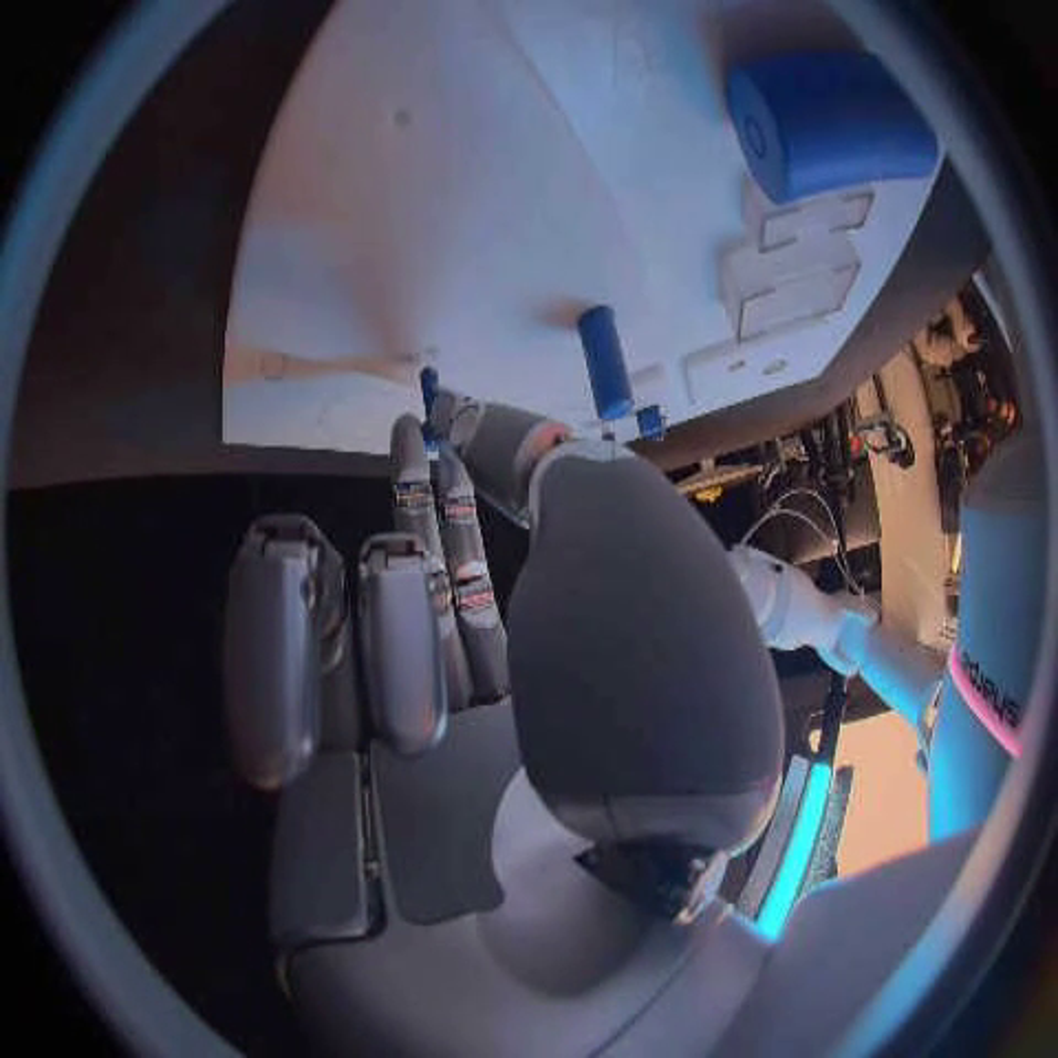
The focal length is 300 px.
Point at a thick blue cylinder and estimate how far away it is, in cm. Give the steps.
Location: (605, 353)
Edges: (593, 307), (617, 417)
Size in the image = sqrt((617 - 593)^2 + (417 - 307)^2) = 113 px
Physical size ≈ 4.4 cm
Depth = focal length * physical size / size in the image = 300 * 4.4 / 113 = 11.7 cm
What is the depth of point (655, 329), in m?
0.148
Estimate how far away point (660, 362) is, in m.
0.182
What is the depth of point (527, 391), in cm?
19.6
